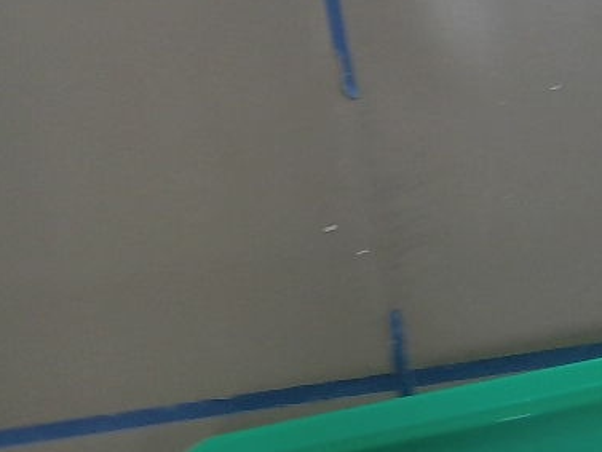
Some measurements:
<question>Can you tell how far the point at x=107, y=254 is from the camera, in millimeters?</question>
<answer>444 millimeters</answer>
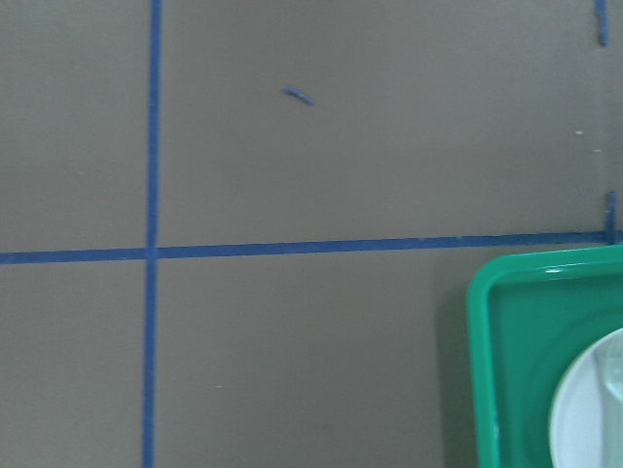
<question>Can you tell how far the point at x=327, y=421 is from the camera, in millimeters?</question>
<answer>389 millimeters</answer>
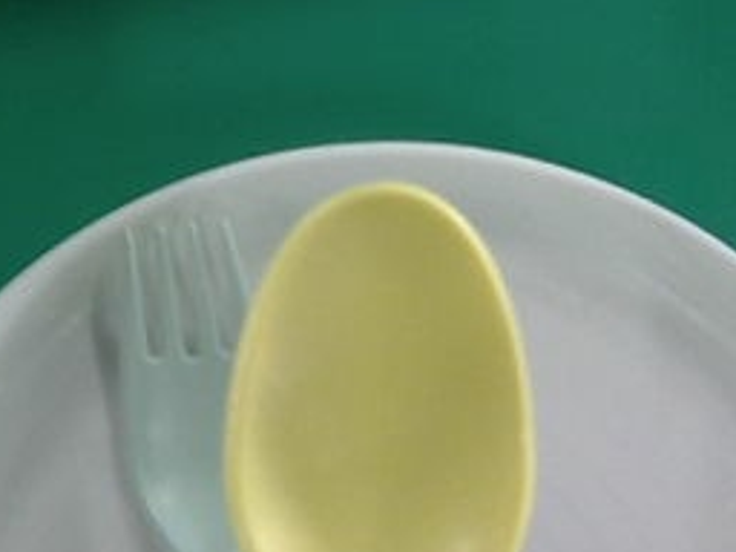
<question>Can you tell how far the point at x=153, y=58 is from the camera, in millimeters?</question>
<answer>228 millimeters</answer>
